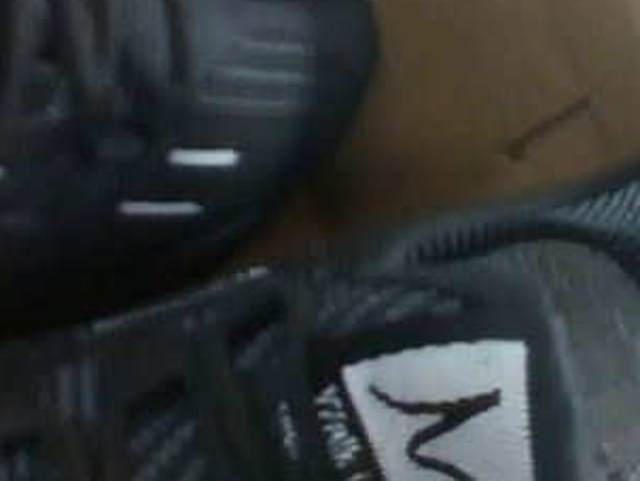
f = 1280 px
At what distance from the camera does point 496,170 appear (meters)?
I'd estimate 0.292 meters.

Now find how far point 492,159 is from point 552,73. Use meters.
It comes to 0.026 meters.

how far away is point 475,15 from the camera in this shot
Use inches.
Estimated at 11.3 inches.

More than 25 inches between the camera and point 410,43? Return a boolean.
False

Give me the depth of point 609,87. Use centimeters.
Approximately 27.0 centimeters.

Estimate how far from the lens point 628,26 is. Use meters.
Somewhere near 0.264 meters.

